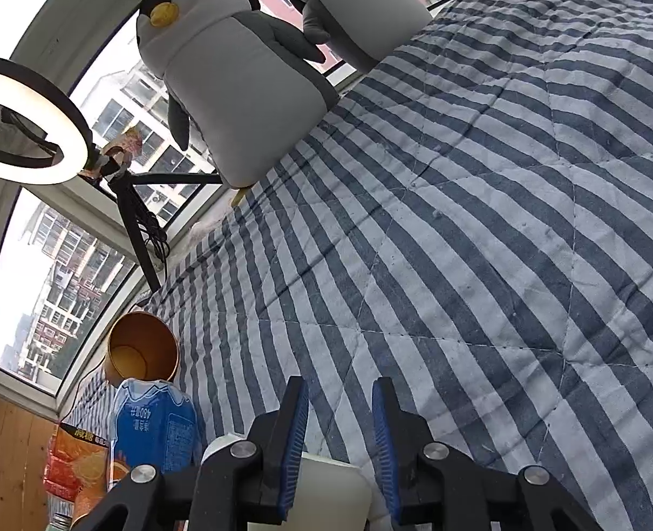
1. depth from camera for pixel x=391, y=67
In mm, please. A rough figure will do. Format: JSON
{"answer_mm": 276}
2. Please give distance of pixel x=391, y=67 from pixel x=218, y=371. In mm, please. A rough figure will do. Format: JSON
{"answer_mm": 306}
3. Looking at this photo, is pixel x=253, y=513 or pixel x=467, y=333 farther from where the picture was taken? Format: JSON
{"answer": "pixel x=467, y=333"}
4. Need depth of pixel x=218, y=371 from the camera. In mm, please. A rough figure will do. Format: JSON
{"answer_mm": 228}
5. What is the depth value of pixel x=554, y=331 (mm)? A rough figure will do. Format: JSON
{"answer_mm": 104}
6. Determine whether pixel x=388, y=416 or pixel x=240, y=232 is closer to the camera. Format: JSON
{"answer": "pixel x=388, y=416"}
